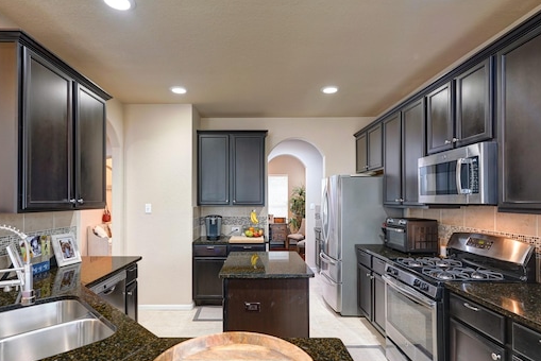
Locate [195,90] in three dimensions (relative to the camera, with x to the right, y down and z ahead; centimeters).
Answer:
(-88, -103, 345)

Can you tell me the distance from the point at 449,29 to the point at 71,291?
3.06m

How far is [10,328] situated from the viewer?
141 centimetres

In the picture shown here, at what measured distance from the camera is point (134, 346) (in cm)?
105

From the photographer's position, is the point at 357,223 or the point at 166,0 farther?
the point at 357,223

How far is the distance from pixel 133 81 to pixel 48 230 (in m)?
1.69

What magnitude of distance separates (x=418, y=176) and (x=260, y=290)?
1870 millimetres

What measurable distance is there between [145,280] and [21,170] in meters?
2.53

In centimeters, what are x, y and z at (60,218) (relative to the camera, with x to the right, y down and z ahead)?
(-179, 32, 246)

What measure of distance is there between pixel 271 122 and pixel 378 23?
2.60 meters

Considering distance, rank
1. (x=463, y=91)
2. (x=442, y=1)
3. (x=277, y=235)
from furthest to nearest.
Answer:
(x=277, y=235) > (x=463, y=91) > (x=442, y=1)

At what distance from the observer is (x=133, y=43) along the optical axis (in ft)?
7.73

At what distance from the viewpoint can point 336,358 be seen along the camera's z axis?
1034mm

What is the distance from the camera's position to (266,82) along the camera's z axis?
3.22 meters

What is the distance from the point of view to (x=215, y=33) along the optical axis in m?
2.24

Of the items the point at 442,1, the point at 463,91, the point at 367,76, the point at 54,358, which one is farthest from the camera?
the point at 367,76

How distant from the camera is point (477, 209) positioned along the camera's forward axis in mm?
2672

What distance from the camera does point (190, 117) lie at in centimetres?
396

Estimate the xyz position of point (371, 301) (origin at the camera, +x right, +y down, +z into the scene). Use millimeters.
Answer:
(1086, 1314, 3279)

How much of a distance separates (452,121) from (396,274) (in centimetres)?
133

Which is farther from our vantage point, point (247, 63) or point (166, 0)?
point (247, 63)

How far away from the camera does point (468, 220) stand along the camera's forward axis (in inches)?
109

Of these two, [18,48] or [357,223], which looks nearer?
[18,48]
